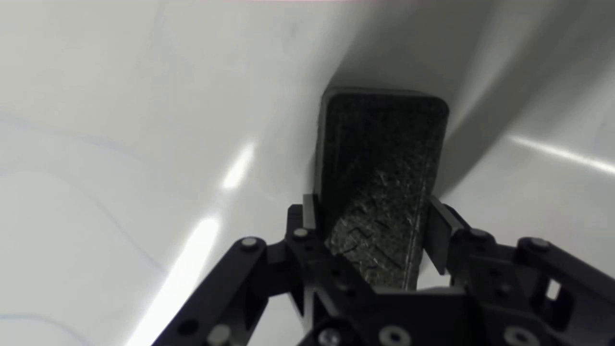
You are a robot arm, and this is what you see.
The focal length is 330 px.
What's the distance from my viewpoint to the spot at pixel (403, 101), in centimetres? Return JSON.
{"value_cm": 13.3}
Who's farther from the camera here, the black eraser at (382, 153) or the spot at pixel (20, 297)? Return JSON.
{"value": "spot at pixel (20, 297)"}
